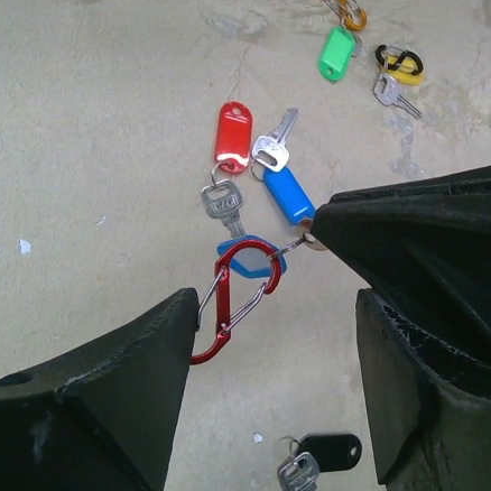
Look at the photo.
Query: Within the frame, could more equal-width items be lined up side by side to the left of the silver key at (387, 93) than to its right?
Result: yes
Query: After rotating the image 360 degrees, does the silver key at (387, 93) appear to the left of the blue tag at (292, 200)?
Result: no
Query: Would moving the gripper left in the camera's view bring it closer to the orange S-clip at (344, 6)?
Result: no
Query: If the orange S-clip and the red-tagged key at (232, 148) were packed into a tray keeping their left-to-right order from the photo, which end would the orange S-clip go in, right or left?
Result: right
